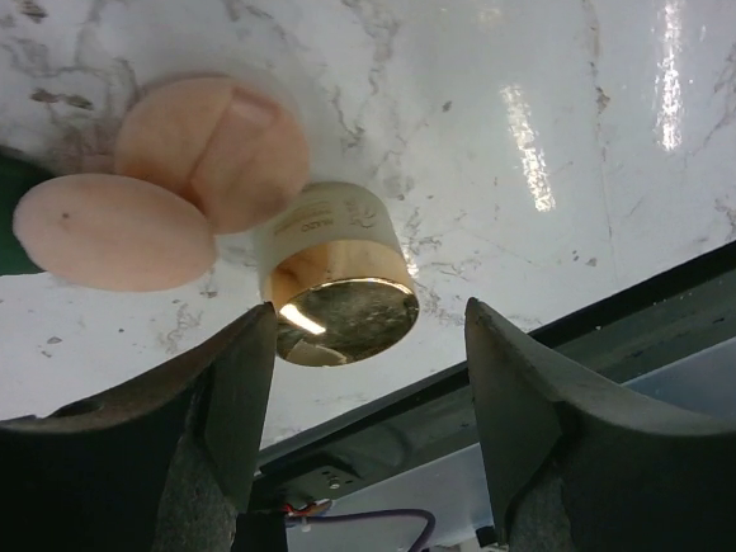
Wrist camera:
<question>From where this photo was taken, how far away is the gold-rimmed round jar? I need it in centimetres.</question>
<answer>15.6</answer>
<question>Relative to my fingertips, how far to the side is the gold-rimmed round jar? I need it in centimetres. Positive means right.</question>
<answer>-1.1</answer>
